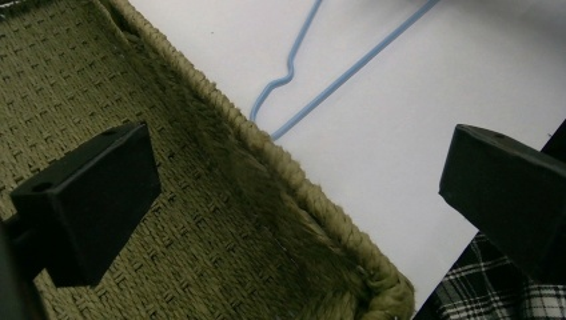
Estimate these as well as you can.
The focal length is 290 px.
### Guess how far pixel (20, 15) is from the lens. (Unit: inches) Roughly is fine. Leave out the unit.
11

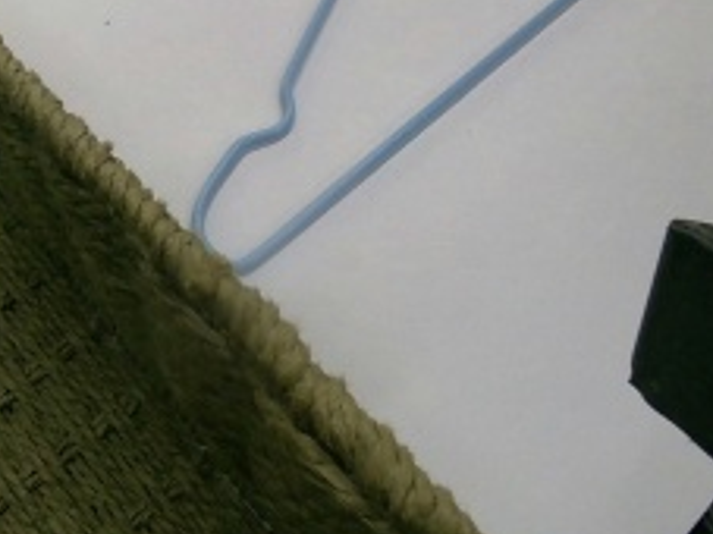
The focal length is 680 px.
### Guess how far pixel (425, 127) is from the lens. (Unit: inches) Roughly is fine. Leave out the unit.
11

